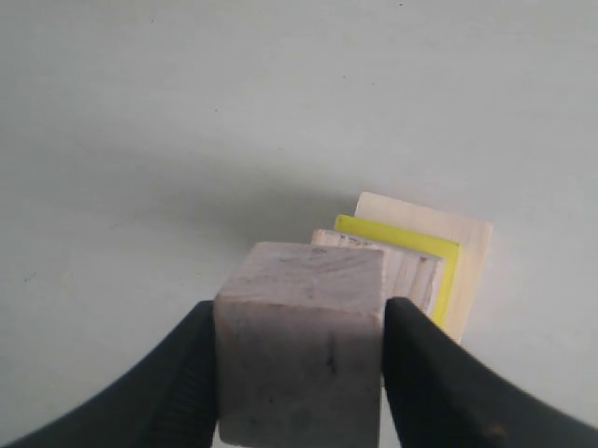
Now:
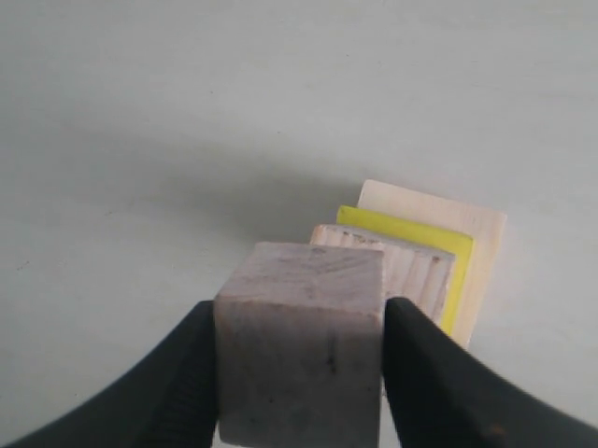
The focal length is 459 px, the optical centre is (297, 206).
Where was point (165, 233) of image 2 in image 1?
[169, 244]
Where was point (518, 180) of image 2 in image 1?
[504, 193]
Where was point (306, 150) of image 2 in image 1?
[304, 164]
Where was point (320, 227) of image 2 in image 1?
[319, 231]
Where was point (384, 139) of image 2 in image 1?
[379, 154]
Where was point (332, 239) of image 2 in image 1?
[330, 242]
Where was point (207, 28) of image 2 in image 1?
[211, 49]
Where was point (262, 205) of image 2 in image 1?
[262, 217]
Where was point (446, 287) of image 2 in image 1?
[432, 284]
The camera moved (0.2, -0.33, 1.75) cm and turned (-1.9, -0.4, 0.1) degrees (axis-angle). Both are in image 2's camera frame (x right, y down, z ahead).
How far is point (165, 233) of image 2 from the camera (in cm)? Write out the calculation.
In image 1: (169, 244)
Lens distortion: small
With the camera's turn undone = (169, 244) rotated by (1.9, 0.4, -0.1) degrees = (173, 229)
Shift in x = 173 - 165 = 8 px, too small to triangulate
Estimated depth: about 41.4 cm
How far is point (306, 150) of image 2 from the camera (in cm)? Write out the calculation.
In image 1: (304, 164)
Lens distortion: small
With the camera's turn undone = (304, 164) rotated by (1.9, 0.4, -0.1) degrees = (307, 149)
Shift in x = 307 - 306 = 1 px, too small to triangulate
Estimated depth: about 37.0 cm
